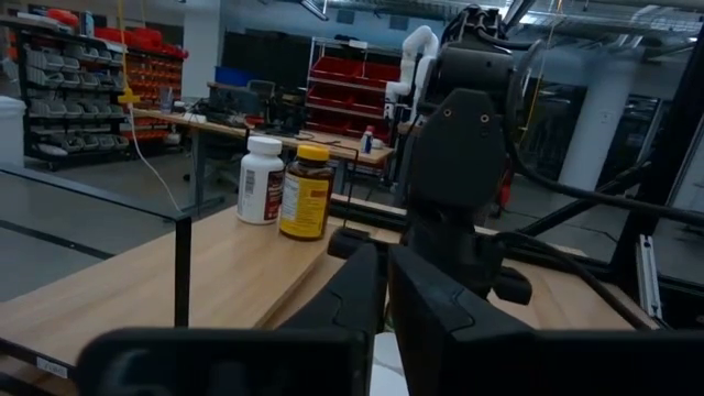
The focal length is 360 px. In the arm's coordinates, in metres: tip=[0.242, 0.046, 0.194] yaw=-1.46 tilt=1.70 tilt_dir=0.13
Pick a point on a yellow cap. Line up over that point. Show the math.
Yellow cap: pixel (314, 153)
Spot straight below the gripper: below the image
Error right in the image ≈ -0.067 m
Error up in the image ≈ 0.402 m
Image right, in the arm's axes = (cos(yaw), sin(yaw)) = (cos(-1.46), sin(-1.46)) = (0.111, -0.994)
Image up, in the arm's axes = (-sin(yaw), cos(yaw)) = (0.994, 0.111)
Move = error right * image right + error up * image up = -0.067 * (0.111, -0.994) + 0.402 * (0.994, 0.111) = (0.392, 0.111) m
Goal = tip + move = (0.242, 0.046) + (0.392, 0.111) = (0.634, 0.157) m
Distance to move = sqrt(0.392^2 + 0.111^2) = 0.407 m
Lined up before the move (within 0.02 m)? 0.407 >= 0.02, so no
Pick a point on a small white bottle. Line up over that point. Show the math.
Small white bottle: pixel (262, 164)
Spot straight below the gripper: below the image
Error right in the image ≈ -0.142 m
Error up in the image ≈ 0.423 m
Image right, in the arm's axes = (cos(yaw), sin(yaw)) = (cos(-1.46), sin(-1.46)) = (0.111, -0.994)
Image up, in the arm's axes = (-sin(yaw), cos(yaw)) = (0.994, 0.111)
Move = error right * image right + error up * image up = -0.142 * (0.111, -0.994) + 0.423 * (0.994, 0.111) = (0.405, 0.188) m
Goal = tip + move = (0.242, 0.046) + (0.405, 0.188) = (0.647, 0.234) m
Distance to move = sqrt(0.405^2 + 0.188^2) = 0.447 m
Lined up before the move (within 0.02 m)? 0.447 >= 0.02, so no
